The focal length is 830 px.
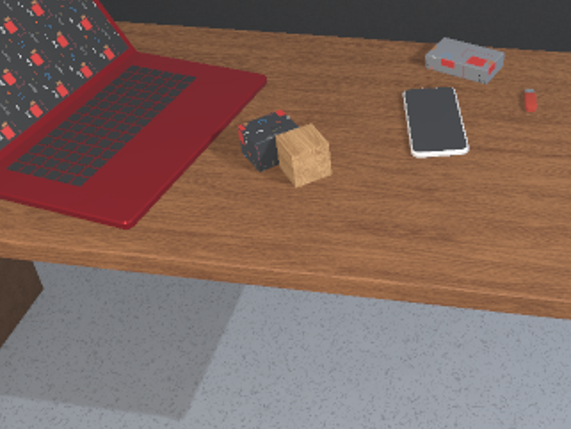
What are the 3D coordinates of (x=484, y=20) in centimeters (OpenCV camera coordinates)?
(35.6, -34.9, 143.4)

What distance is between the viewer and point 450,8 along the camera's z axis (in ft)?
4.72

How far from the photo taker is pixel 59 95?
1.21 meters

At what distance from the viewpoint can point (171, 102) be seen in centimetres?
119.4

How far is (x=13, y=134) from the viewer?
45.25 inches

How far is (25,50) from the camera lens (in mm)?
1185

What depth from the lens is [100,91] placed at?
1.23 metres

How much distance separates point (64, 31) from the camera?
1234 millimetres

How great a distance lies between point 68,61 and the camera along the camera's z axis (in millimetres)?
1228

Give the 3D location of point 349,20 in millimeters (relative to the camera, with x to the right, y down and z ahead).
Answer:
(118, -361, 1520)

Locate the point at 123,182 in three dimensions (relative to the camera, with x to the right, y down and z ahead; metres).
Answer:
(-0.193, -0.042, 1.065)

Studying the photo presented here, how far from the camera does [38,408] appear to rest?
5.703ft
